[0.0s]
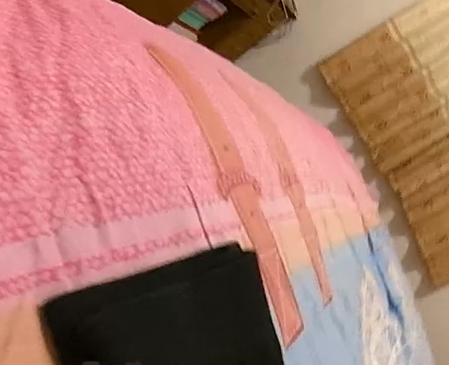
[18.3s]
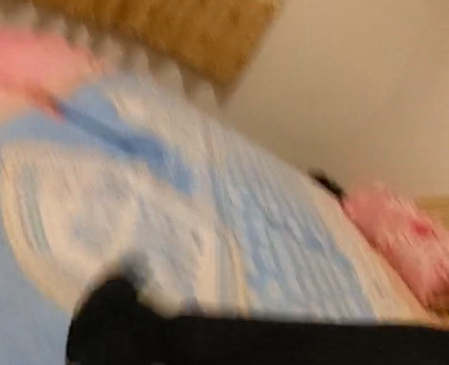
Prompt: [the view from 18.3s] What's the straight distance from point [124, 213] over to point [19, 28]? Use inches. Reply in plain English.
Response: As the crow flies, point [124, 213] to point [19, 28] is 79.7 inches.

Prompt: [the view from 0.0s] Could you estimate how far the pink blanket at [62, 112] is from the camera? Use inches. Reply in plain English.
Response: Relative to the camera, the pink blanket at [62, 112] sits at a depth of 7.7 inches.

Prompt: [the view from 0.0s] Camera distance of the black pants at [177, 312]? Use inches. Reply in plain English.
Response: The black pants at [177, 312] has a depth from the camera of 6.9 inches.

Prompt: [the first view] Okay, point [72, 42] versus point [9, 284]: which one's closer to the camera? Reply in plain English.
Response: Looking at point [72, 42] and point [9, 284], what sits nearer the lens is point [9, 284].

